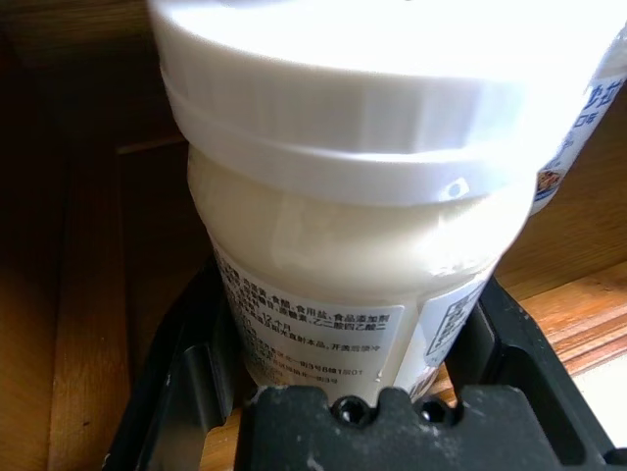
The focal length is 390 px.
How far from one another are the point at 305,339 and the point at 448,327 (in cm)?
2.5

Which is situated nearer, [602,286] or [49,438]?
[49,438]

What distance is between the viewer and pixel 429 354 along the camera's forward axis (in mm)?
72

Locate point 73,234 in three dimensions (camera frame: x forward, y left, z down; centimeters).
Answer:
(14.9, 9.3, -0.1)

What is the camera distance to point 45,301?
4.65 inches

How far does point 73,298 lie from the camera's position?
0.127m

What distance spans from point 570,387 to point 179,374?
6.6 centimetres

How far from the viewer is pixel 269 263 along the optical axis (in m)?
0.056

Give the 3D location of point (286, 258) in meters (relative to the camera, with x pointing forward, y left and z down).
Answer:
(0.054, 0.004, 0.003)

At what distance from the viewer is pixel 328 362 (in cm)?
6.8

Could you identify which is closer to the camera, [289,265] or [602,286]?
[289,265]

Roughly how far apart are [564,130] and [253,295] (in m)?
0.052

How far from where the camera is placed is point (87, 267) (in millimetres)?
137

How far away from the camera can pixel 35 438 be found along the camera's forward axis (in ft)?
0.300

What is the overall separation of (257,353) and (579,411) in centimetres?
5.7

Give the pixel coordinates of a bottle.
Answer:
(344,195)

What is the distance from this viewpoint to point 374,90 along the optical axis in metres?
0.042

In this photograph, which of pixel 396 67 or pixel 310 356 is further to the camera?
pixel 310 356
